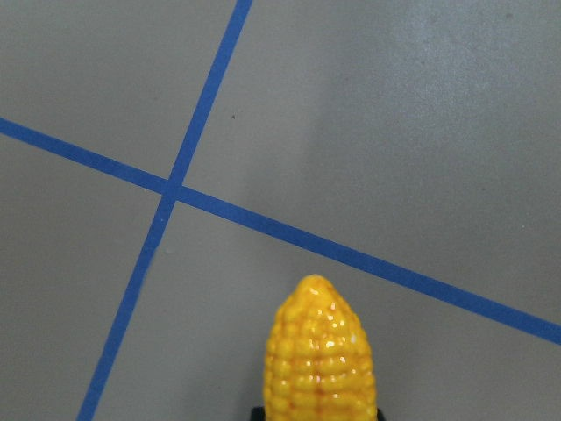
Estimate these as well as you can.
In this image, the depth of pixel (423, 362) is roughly 23.1 cm.
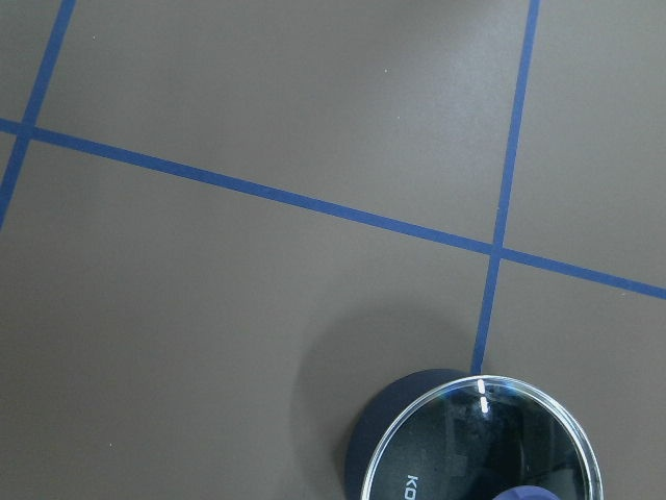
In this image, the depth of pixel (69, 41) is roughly 38.7 cm.
